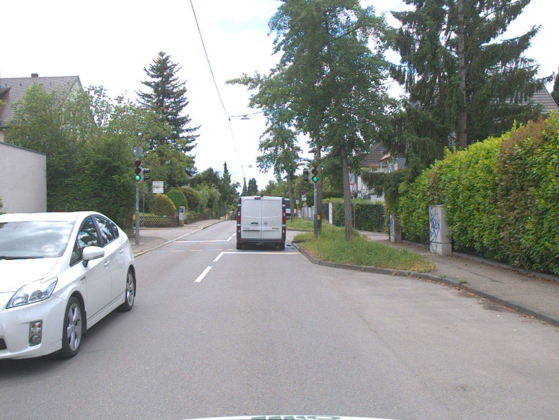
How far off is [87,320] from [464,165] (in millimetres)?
11965

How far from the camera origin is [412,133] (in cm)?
2503

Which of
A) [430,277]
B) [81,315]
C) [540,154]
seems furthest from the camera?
[430,277]

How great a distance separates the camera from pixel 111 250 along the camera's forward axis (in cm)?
712

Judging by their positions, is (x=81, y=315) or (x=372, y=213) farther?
(x=372, y=213)

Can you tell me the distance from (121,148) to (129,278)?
19.1 m

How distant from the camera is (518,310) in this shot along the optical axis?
28.4 ft

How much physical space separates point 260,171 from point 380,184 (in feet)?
65.5

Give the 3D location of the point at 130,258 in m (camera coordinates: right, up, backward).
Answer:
(-2.25, -0.70, -8.46)

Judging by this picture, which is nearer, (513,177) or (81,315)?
(81,315)

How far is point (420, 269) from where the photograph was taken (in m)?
12.7

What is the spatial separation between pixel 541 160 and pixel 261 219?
1072 centimetres

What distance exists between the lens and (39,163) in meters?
24.6

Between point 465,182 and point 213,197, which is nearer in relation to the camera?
point 465,182

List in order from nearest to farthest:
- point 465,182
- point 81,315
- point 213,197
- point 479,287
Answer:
point 81,315 < point 479,287 < point 465,182 < point 213,197

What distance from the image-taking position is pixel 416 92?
2507 cm

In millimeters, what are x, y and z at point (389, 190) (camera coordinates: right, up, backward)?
(4538, 778, -23498)

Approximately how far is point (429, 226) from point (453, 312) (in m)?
10.8

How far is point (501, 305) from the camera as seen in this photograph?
907 cm

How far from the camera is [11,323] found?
227 inches

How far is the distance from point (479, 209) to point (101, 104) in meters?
20.0

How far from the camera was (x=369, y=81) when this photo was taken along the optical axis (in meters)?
17.6

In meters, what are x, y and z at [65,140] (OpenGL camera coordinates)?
(-10.30, 3.19, -26.92)
